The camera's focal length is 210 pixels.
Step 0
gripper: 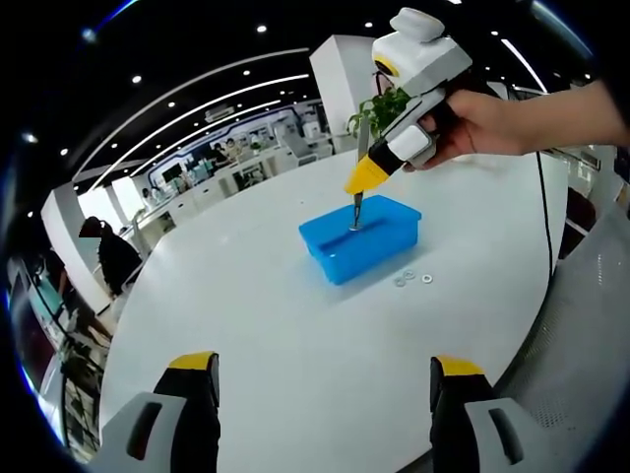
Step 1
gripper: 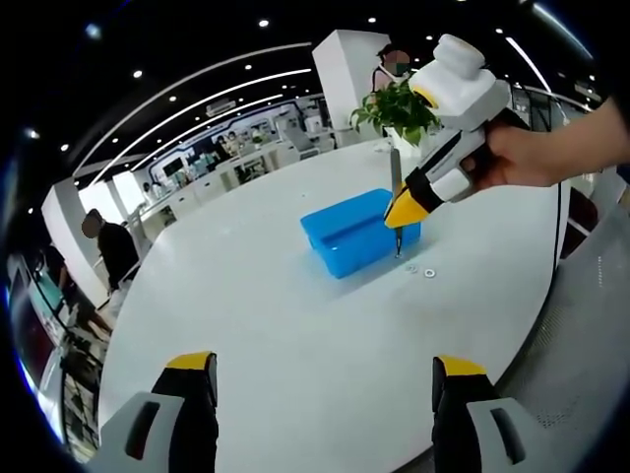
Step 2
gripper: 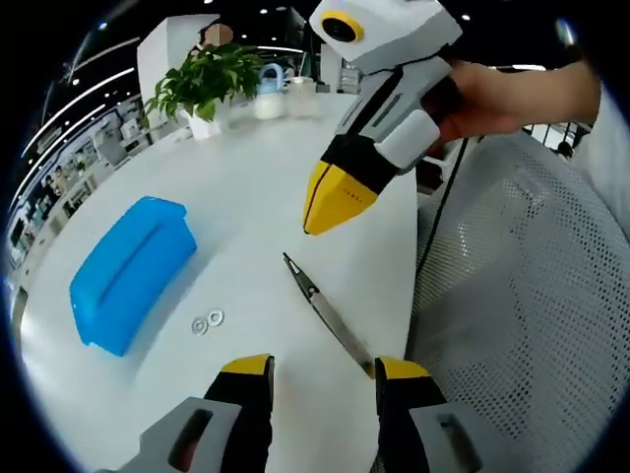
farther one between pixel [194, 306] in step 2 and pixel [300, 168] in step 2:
pixel [300, 168] in step 2
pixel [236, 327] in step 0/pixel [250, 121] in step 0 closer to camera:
pixel [236, 327] in step 0
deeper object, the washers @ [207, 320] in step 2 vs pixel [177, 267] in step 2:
pixel [177, 267] in step 2
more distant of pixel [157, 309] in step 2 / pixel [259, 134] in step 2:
pixel [259, 134] in step 2
